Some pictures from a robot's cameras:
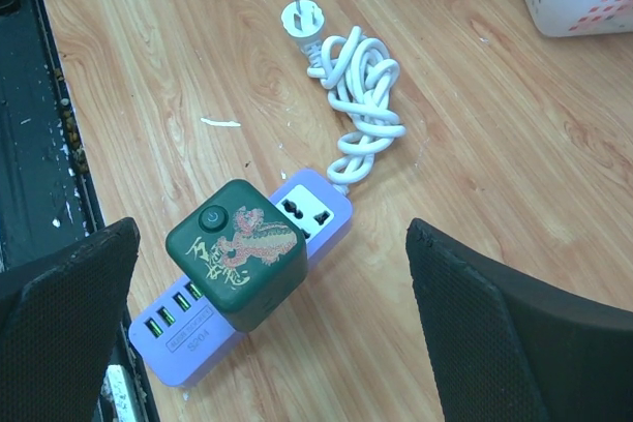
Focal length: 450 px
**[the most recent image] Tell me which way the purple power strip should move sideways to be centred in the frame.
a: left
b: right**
b

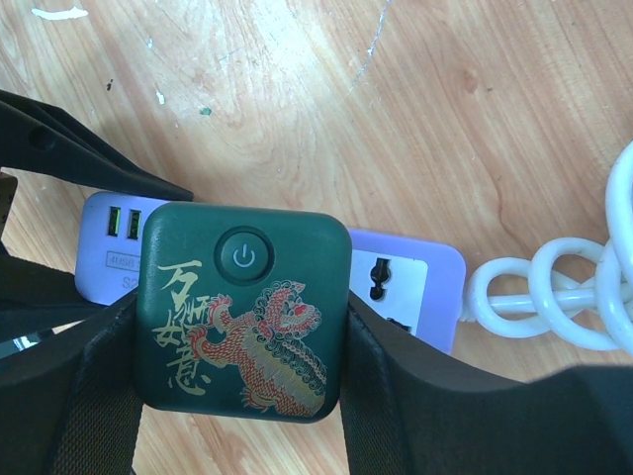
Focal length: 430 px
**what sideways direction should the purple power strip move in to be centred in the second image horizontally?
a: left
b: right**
a

